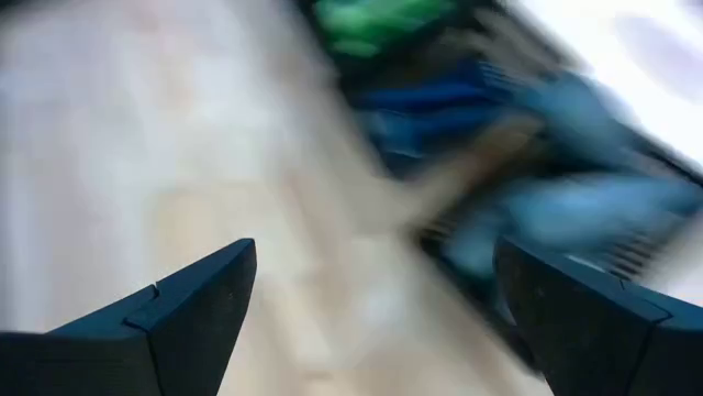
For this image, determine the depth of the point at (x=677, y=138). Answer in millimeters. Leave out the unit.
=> 265
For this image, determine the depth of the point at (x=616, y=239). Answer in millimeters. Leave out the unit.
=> 206
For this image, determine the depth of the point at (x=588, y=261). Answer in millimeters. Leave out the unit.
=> 207
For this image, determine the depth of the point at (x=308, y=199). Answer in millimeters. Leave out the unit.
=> 314
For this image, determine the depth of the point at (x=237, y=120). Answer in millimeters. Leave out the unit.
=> 359
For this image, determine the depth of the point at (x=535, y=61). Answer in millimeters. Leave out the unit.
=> 266
